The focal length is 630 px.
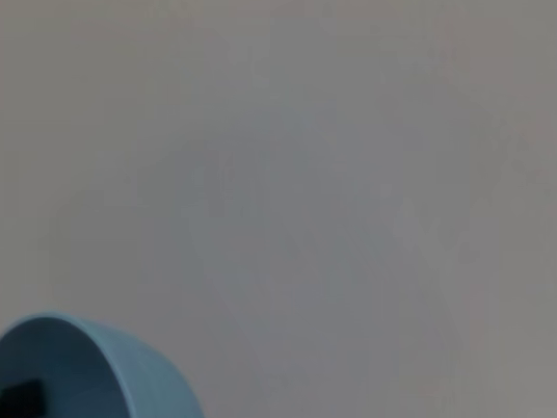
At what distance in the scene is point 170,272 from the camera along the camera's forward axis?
472 millimetres

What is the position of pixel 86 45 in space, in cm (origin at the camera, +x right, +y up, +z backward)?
(-13.5, 11.5, -44.5)

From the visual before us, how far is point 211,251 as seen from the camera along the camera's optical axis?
46.0 centimetres

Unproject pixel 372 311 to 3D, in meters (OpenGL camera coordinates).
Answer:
(0.066, -0.071, -0.440)

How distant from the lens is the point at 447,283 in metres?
0.421

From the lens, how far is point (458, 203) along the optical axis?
407 mm

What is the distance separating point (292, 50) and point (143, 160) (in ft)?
0.443

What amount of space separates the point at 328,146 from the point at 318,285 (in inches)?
3.93

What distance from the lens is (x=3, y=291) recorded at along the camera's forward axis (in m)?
0.508

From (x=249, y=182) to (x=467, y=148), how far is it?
0.147 m

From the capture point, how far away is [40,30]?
0.446 meters

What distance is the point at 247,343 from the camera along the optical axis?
1.544 feet

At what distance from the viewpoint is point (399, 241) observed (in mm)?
423

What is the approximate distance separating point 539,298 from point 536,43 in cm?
16.0
